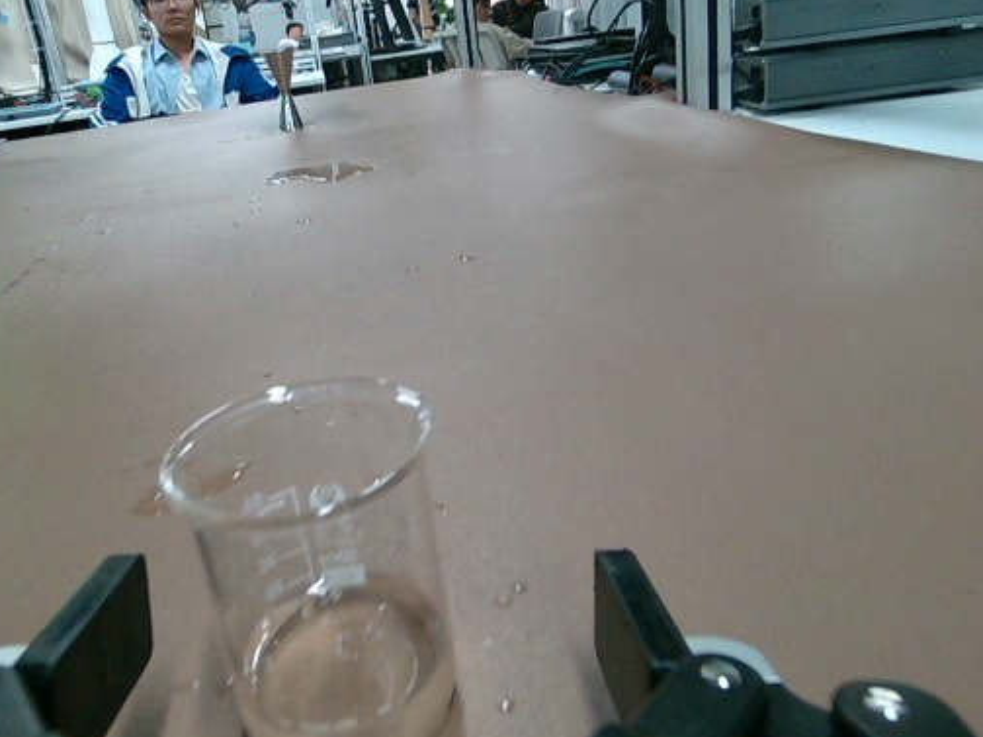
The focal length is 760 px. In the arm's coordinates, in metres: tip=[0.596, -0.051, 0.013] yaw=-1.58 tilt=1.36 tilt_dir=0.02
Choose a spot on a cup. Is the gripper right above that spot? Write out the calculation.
Cup: pixel (296, 481)
Going straight down, the gripper lands at: (388, 638)
Gap right in the picture ≈ -0.029 m
Gap up in the picture ≈ 0.057 m
Picture right, in the arm's axes = (cos(yaw), sin(yaw)) = (cos(-1.58), sin(-1.58)) = (-0.009, -1.000)
Picture up, in the arm's axes = (-sin(yaw), cos(yaw)) = (1.000, -0.009)
Move = gap right · picture right + gap up · picture up = -0.029 · (-0.009, -1.000) + 0.057 · (1.000, -0.009) = (0.057, 0.028) m
New position = tip + move = (0.596, -0.051) + (0.057, 0.028) = (0.653, -0.023) m
Distance to move = √(0.057² + 0.028²) = 0.064 m
Lined up (within 0.02 m)? 0.064 ≥ 0.02, so no
